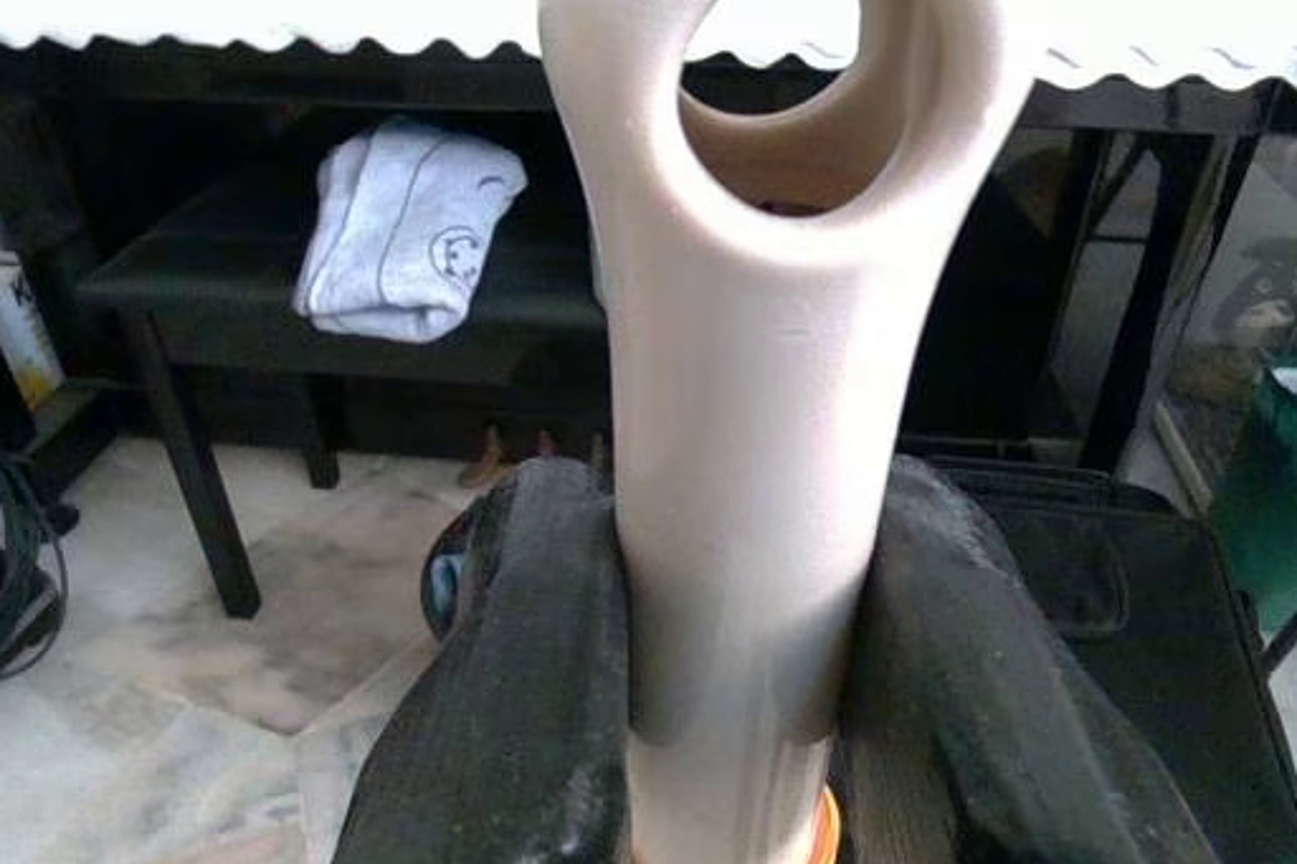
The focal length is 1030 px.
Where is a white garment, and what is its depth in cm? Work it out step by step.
Position in the image: (416, 196)
Edges: (320, 212), (484, 257)
Span in the image = √((484 - 320)² + (257 - 212)²) = 170 px
Physical span ≈ 14.7 cm
Distance = focal length · physical span / span in the image = 1030 · 14.7 / 170 = 89.1 cm
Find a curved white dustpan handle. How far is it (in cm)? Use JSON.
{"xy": [763, 330], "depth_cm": 6.3}
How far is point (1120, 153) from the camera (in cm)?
104.5
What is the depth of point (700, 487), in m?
0.07
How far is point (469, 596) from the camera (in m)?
0.08
